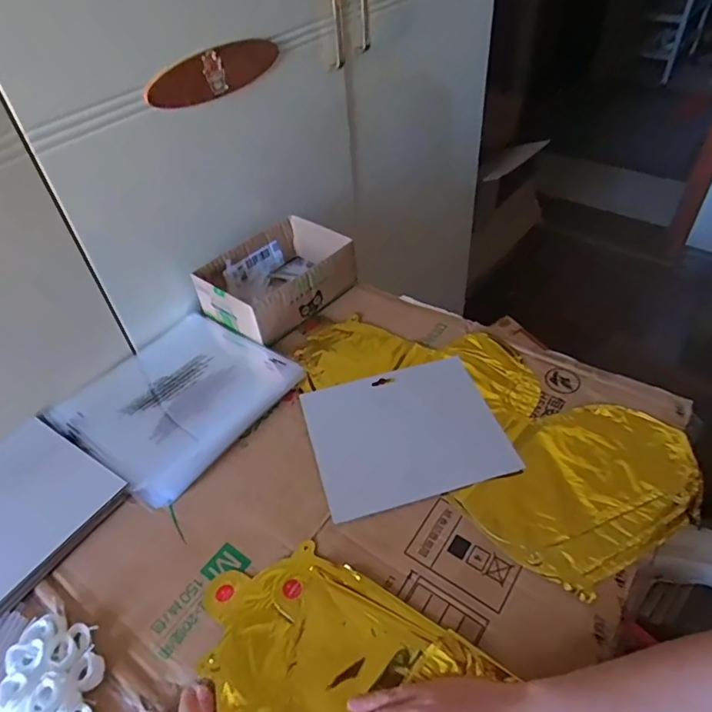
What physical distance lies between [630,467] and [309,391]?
345 millimetres

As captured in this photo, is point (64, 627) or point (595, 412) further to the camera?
point (595, 412)

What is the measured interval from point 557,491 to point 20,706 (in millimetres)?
474

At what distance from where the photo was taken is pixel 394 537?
0.477 metres

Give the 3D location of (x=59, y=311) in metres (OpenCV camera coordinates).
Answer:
(-0.365, -0.055, 0.641)

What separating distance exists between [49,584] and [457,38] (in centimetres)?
109.6

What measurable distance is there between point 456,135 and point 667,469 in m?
0.966

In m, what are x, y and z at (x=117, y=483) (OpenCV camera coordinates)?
(-0.240, 0.128, 0.524)

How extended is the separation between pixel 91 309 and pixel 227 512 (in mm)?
328

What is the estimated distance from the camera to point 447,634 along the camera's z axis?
413 mm

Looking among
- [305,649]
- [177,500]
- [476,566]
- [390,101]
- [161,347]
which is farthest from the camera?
[390,101]

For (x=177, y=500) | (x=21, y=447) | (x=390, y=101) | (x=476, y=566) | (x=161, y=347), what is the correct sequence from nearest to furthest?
(x=476, y=566) < (x=177, y=500) < (x=21, y=447) < (x=161, y=347) < (x=390, y=101)

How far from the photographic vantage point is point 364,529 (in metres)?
0.483

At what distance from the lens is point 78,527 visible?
49.9cm

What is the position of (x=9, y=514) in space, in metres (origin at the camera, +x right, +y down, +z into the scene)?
(-0.339, 0.155, 0.510)

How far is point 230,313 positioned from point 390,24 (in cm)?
77.0

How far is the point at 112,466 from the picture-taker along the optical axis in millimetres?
538

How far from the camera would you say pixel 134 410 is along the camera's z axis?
23.37 inches

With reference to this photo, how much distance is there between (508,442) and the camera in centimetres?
54.3

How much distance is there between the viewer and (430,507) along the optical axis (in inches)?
19.61

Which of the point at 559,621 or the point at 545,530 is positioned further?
the point at 545,530

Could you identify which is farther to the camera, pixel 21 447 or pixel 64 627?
pixel 21 447

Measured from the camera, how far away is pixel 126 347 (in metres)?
0.671
